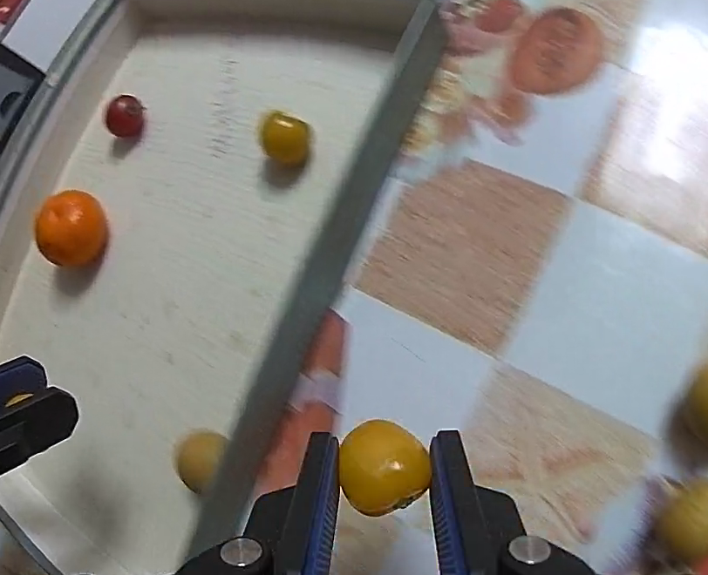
Prompt: Which one is deeper in the image, the spot at column 301, row 367 or the spot at column 527, row 395?
Response: spot at column 301, row 367

Prompt: Need the farther of the spot at column 622, row 316 and the spot at column 14, row 155 from the camera.
Response: spot at column 14, row 155

Prompt: How far does the spot at column 346, row 192 lie from the point of view of this shot, in cm?
Response: 18.4

Prompt: How far is the spot at column 301, row 367 to the spot at column 572, row 306, in cm?
Response: 10.1

